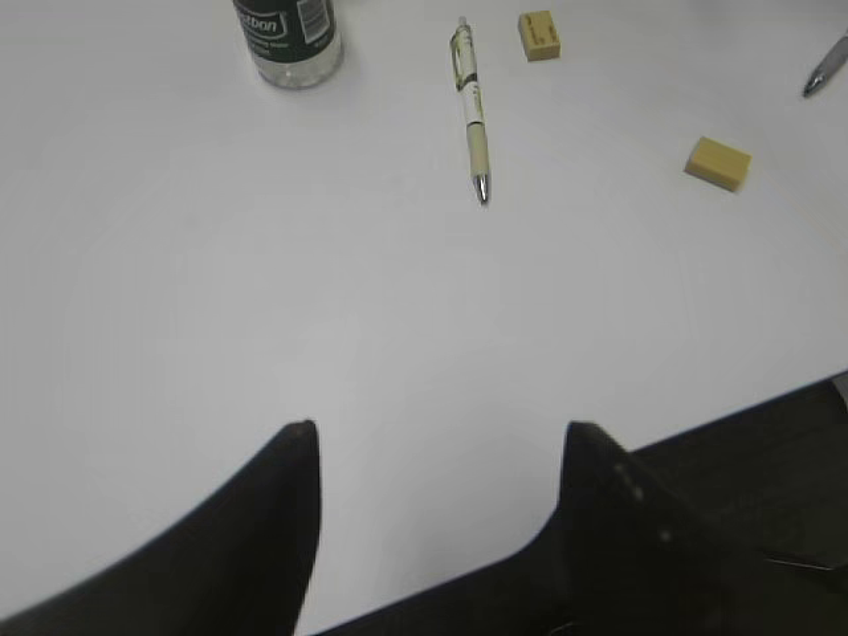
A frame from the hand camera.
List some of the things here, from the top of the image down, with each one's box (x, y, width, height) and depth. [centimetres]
1. yellow wooden block: [519, 11, 41, 50], 42.9 cm
2. white and beige pen: [450, 17, 42, 188], 42.7 cm
3. gray pen: [803, 33, 45, 65], 42.2 cm
4. yellow wooden block: [685, 138, 66, 54], 38.4 cm

